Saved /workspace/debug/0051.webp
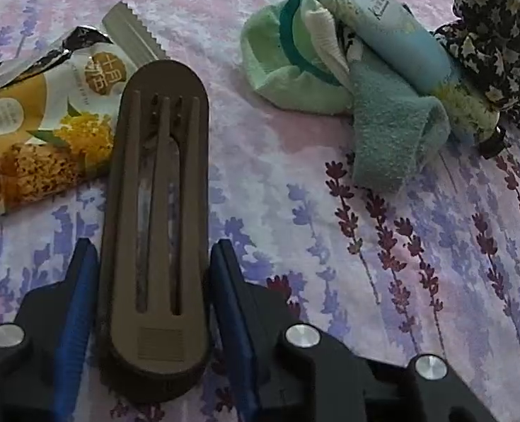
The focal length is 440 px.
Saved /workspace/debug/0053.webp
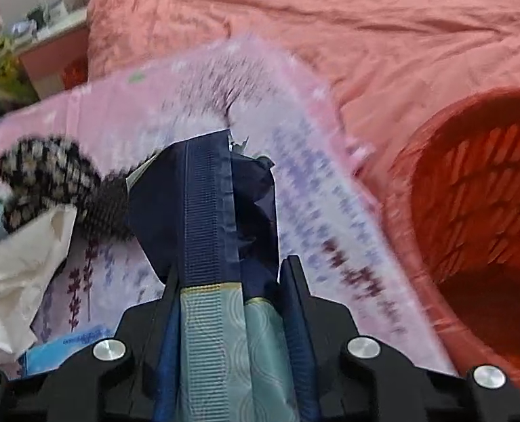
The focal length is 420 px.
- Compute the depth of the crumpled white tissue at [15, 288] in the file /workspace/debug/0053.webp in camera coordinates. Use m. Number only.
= 0.199
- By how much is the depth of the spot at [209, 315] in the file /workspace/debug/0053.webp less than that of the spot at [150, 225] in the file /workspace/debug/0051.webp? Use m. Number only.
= 0.023
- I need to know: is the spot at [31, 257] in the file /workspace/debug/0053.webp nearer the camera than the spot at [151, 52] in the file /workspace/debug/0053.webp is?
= yep
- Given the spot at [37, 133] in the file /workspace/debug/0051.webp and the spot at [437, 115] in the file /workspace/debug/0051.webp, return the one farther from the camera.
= spot at [437, 115] in the file /workspace/debug/0051.webp
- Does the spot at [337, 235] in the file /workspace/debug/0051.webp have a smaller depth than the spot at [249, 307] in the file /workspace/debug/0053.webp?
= nope
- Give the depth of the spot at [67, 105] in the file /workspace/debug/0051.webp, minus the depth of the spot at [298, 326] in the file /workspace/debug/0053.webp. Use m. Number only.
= 0.038
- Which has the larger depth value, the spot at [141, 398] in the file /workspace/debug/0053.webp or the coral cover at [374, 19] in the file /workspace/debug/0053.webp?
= coral cover at [374, 19] in the file /workspace/debug/0053.webp
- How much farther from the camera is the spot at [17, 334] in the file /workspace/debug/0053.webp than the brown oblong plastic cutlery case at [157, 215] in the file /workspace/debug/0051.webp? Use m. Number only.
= 0.073
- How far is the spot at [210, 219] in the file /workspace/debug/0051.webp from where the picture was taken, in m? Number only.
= 0.136
